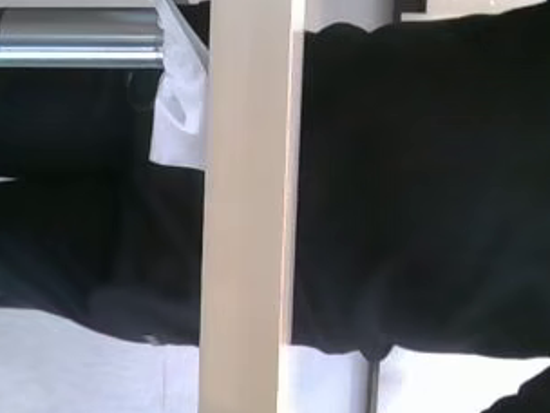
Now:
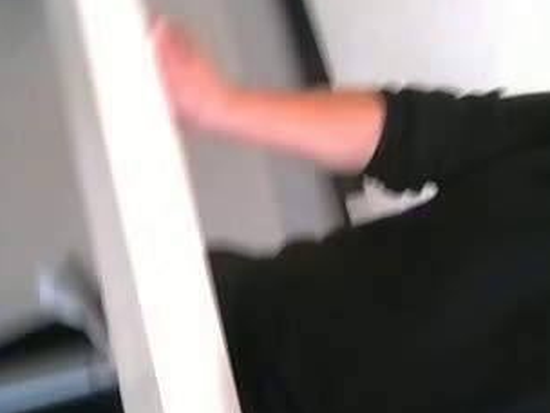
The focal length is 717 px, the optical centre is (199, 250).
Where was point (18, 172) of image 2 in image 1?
out of view
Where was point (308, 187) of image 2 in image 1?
out of view
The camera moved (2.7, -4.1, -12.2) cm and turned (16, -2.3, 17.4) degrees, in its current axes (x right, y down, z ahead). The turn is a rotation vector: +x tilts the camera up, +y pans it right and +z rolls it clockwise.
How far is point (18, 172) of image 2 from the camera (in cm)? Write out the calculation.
Same point in image 1: out of view, so can't triangulate
Depth by eye: about 159.8 cm
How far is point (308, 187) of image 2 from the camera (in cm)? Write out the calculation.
Same point in image 1: out of view, so can't triangulate
Depth by eye: about 143.3 cm
